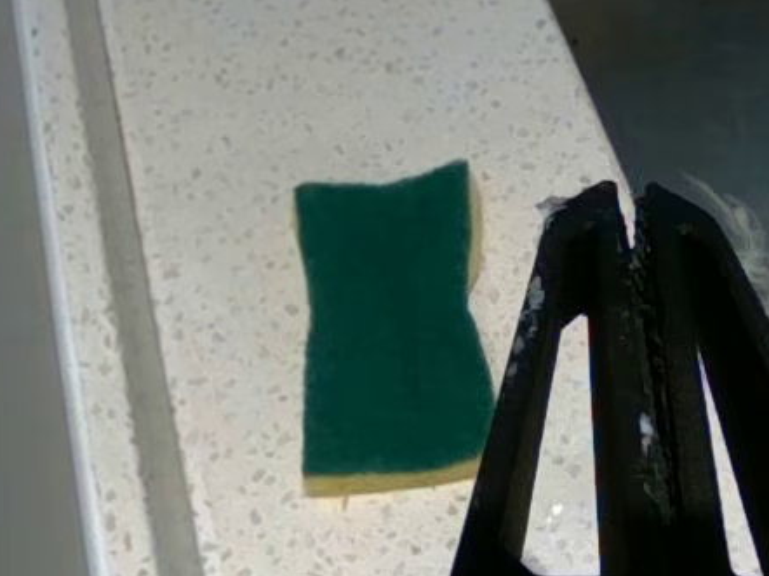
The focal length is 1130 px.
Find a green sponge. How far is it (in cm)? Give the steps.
Location: (397, 381)
Edges: (309, 336), (473, 322)
Apparent span = √((473 − 309)² + (336 − 322)²) = 165 px
Physical span ≈ 5.0 cm
Distance from the camera = focal length × physical span / apparent span = 1130 × 5.0 / 165 = 34.2 cm
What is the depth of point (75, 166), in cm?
32.2
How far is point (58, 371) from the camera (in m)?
0.295
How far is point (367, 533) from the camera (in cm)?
31.7
